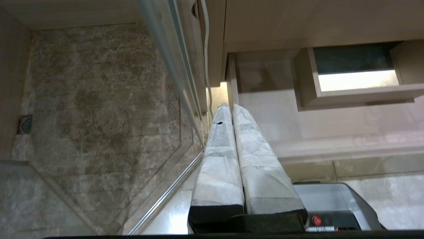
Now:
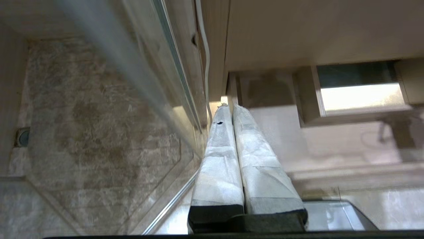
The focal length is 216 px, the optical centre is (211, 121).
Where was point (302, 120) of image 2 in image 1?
[300, 104]
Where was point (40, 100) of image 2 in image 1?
[42, 88]
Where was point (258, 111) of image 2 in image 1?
[256, 95]
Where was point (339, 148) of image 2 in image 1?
[336, 131]
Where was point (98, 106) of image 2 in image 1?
[99, 94]
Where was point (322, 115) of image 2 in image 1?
[318, 95]
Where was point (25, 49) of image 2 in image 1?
[28, 39]
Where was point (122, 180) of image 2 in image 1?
[123, 165]
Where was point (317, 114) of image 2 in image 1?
[313, 95]
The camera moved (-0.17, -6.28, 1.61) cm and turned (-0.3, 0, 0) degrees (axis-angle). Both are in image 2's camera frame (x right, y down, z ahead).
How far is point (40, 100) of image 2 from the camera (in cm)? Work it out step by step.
Match in image 1: (42, 88)
Lens distortion: small
Without the rotation = (42, 88) rotated by (0.3, 0, 0) degrees = (42, 87)
Parallax in y = 87 - 100 = -13 px
Pixels from centre = 87 - 121 = -34 px
Depth = (focal length * move down - pixels from centre * move ahead) / parallax = (216 * (-6.28) - (-34) * 1.61) / (-13) = (-1356.48 - (-54.74)) / (-13) = -1301.74 / (-13) = 100.1 cm
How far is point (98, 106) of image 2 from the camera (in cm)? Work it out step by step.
Match in image 1: (99, 94)
Lens distortion: small
Without the rotation = (99, 94) rotated by (0.3, 0, 0) degrees = (99, 93)
Parallax in y = 93 - 106 = -13 px
Pixels from centre = 93 - 121 = -28 px
Depth = (focal length * move down - pixels from centre * move ahead) / parallax = (216 * (-6.28) - (-28) * 1.61) / (-13) = (-1356.48 - (-45.08)) / (-13) = -1311.4 / (-13) = 100.9 cm
